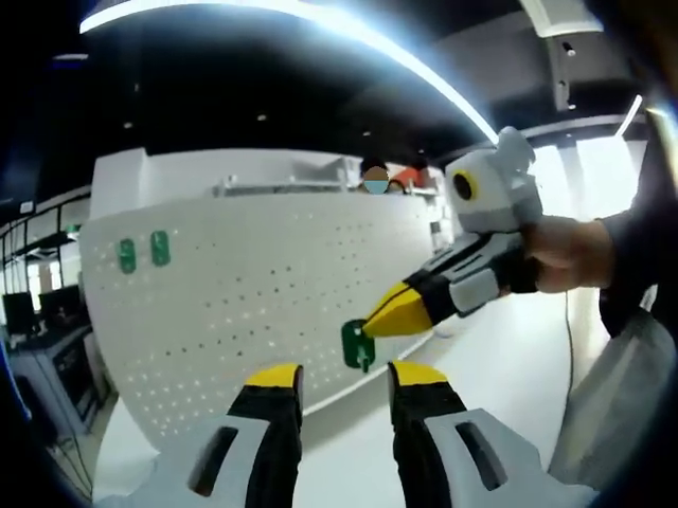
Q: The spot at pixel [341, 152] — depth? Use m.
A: Measured from the camera, the spot at pixel [341, 152] is 3.292 m away.
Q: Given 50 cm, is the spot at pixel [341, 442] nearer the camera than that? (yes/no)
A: Yes
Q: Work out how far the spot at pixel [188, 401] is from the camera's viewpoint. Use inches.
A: The z-distance from the camera to the spot at pixel [188, 401] is 8.5 in.
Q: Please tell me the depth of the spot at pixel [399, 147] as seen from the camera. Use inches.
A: The camera sees the spot at pixel [399, 147] at a depth of 141.1 in.
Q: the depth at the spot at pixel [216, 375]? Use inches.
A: The spot at pixel [216, 375] appears at a camera distance of 9.8 in.
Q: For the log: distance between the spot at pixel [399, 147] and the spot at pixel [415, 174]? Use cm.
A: Taking depth into account, the spot at pixel [399, 147] and the spot at pixel [415, 174] are 105.9 cm apart.
